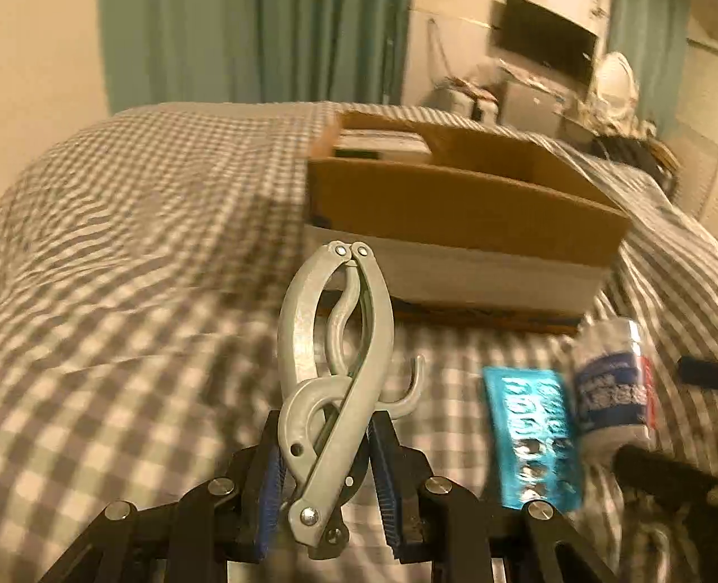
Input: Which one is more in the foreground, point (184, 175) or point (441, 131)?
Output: Point (441, 131).
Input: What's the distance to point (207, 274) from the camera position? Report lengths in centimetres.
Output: 24.7 cm.
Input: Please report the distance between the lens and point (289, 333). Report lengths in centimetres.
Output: 11.2 cm.
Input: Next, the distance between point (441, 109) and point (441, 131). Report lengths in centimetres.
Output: 180.7 cm.
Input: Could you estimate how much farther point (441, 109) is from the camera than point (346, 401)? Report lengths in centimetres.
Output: 171.1 cm.
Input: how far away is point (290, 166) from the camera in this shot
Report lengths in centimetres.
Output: 41.8 cm.
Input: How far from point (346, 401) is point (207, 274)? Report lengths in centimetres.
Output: 18.8 cm.
